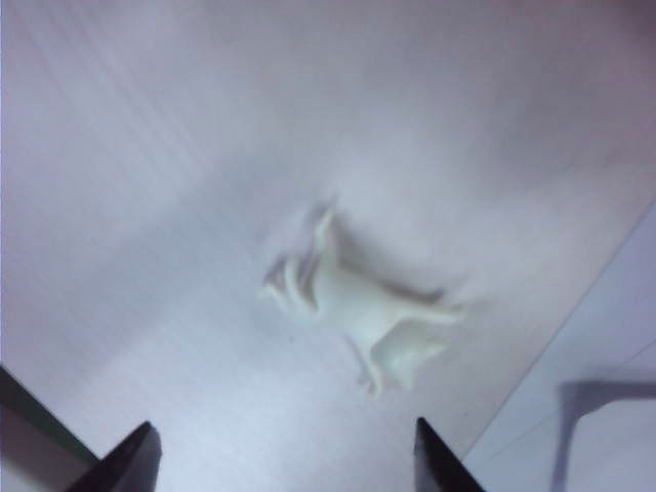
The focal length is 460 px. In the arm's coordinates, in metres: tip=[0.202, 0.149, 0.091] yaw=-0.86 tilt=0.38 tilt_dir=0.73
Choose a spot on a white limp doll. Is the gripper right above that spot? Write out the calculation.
White limp doll: pixel (360, 306)
Going straight down, the gripper lands at: (312, 320)
Gap right in the picture ≈ 0.016 m
Gap up in the picture ≈ 0.005 m
Picture right, in the arm's axes = (cos(yaw), sin(yaw)) = (cos(-0.86), sin(-0.86)) = (0.652, -0.758)
Picture up, in the arm's axes = (-sin(yaw), cos(yaw)) = (0.758, 0.652)
Move = gap right × picture right + gap up × picture up = 0.016 × (0.652, -0.758) + 0.005 × (0.758, 0.652) = (0.014, -0.009) m
New position = tip + move = (0.202, 0.149) + (0.014, -0.009) = (0.216, 0.140) m
Distance to move = √(0.014² + (-0.009)²) = 0.017 m
Lined up (within 0.02 m)? 0.017 < 0.02, so yes
